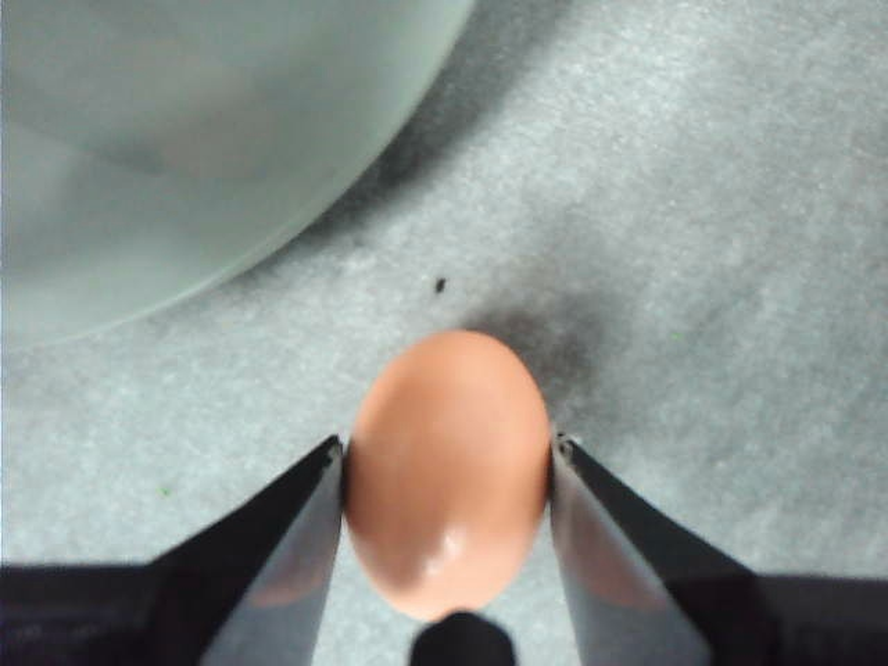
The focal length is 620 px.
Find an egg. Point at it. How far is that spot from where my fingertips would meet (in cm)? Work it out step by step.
Where the fingertips would meet: at (454, 451), depth ≈ 13.4 cm
Egg: at (448, 447), depth ≈ 11.2 cm
Forward = object depth − fingertip depth = 11.2 − 13.4 = -2.2 cm
Right of the fingertips ≈ -0.1 cm
Down from the fingertips ≈ -0.5 cm
Distance = √(forward² + right² + down²) = √((-2.2)² + (-0.1)² + (-0.5)²) = 2.3 cm
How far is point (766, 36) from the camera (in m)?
0.143
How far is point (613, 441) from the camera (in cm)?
14.6
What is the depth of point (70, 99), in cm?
15.1
